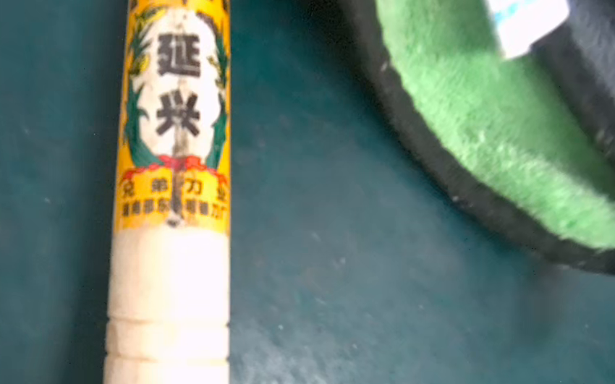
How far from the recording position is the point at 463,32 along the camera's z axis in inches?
5.09

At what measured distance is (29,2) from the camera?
0.323ft

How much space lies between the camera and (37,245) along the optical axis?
8.7 cm

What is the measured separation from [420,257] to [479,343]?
0.026 m

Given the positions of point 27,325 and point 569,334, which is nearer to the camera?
point 27,325

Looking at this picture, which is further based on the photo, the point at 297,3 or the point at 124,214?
the point at 297,3

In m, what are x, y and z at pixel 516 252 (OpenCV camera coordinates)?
(0.052, 0.016, 0.151)

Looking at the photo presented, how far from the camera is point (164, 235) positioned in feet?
0.257

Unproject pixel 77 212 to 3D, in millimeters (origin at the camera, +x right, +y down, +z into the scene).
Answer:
(-47, 3, 93)

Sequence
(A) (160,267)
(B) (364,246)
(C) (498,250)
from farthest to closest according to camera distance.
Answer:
(C) (498,250) > (B) (364,246) > (A) (160,267)

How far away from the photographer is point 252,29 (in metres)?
0.126

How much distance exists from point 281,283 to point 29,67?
0.234 feet

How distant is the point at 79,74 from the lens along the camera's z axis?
0.329 feet

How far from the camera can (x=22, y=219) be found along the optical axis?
87 millimetres

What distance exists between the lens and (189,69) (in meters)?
0.088

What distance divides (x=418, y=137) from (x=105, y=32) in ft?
0.259

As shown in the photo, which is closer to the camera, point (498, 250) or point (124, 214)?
point (124, 214)

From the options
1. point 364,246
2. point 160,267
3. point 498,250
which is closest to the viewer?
point 160,267

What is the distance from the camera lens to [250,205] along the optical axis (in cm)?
11.5

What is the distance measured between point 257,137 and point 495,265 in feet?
0.235

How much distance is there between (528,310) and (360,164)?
5.9cm

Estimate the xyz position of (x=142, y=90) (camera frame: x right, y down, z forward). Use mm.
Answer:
(-29, -17, 85)

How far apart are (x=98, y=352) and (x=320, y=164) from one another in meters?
0.068
